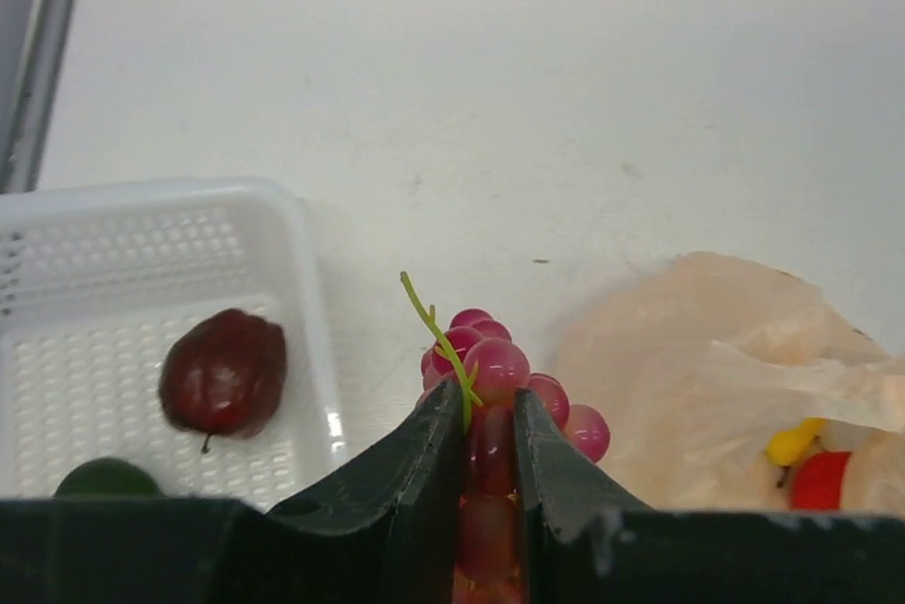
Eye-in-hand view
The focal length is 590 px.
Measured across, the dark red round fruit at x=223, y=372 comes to 7 cm.
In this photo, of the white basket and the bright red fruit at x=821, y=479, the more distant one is the bright red fruit.
